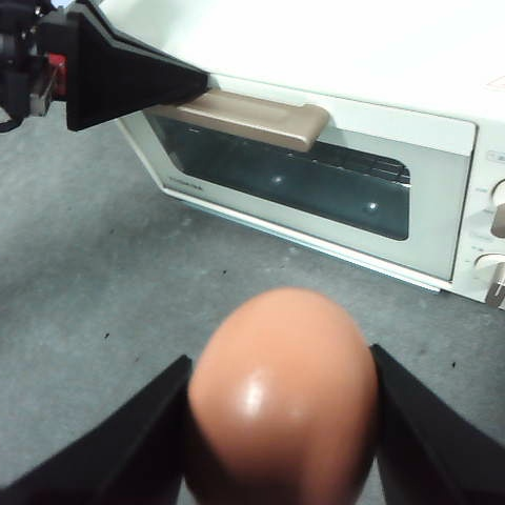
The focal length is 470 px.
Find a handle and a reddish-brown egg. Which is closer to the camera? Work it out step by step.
Handle: pixel (259, 119), depth ≈ 27.0 cm
Reddish-brown egg: pixel (281, 389), depth ≈ 8.6 cm
Compare the depths: 8.6 < 27.0
Answer: reddish-brown egg
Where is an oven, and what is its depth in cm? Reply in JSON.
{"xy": [439, 136], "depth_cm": 24.4}
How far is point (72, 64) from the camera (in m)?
0.251
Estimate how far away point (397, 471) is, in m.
0.091
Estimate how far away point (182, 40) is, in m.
0.309
